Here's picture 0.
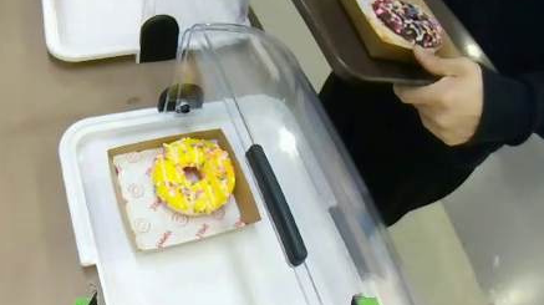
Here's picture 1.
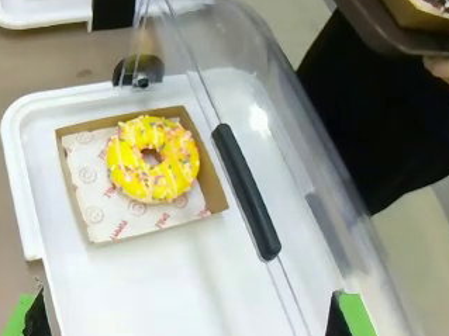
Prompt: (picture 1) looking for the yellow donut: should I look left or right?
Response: left

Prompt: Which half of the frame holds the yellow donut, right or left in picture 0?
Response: left

